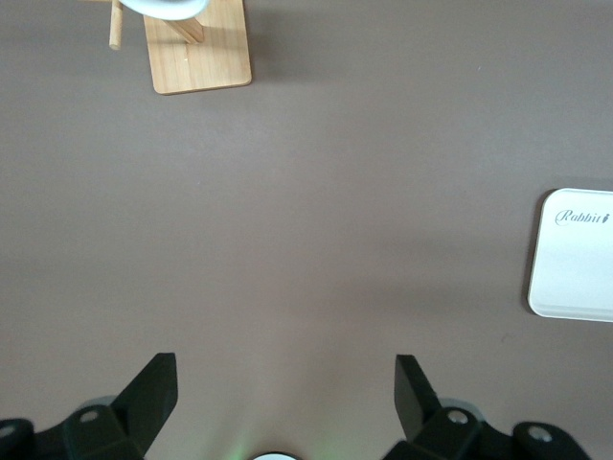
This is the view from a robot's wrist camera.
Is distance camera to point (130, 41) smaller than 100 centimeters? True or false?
true
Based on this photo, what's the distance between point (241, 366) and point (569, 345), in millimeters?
About 586 millimeters.
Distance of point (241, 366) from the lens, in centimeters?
Close to 67.4 centimeters.
